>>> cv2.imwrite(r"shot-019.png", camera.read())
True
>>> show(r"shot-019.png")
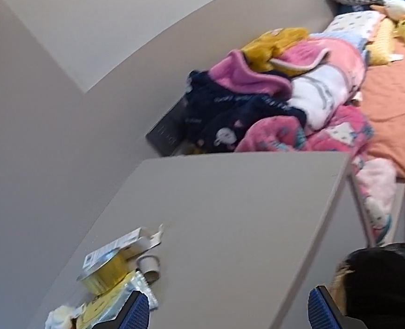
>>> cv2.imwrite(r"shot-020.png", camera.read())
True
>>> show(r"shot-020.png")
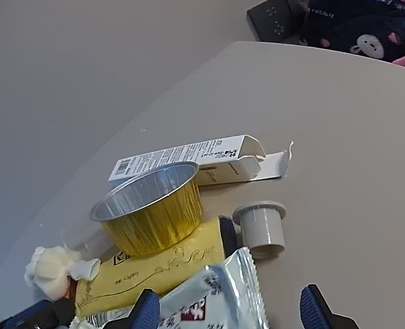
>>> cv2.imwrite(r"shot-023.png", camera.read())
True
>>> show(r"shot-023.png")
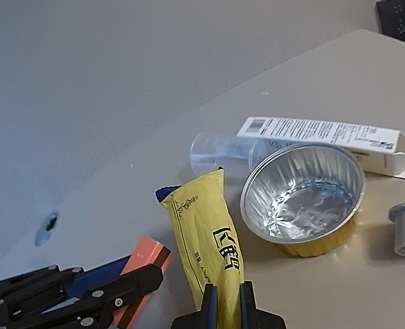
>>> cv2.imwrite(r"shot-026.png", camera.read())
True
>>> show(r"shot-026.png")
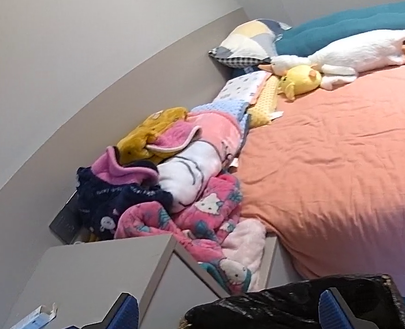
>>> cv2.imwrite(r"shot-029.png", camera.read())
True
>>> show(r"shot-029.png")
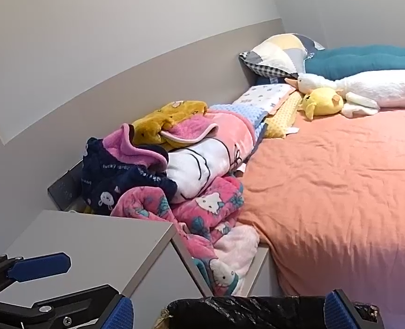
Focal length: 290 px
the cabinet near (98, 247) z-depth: 44.5 cm
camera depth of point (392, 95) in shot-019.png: 76.1 cm
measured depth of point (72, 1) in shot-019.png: 55.8 cm
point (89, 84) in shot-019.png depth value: 60.1 cm
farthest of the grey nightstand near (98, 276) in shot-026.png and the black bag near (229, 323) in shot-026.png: The grey nightstand
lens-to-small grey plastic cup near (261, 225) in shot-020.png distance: 15.1 cm
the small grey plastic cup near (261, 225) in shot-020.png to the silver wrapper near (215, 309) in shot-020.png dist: 5.2 cm
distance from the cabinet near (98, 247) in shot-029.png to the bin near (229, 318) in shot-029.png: 24.3 cm
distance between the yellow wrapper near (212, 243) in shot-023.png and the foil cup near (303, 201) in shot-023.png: 10.0 cm
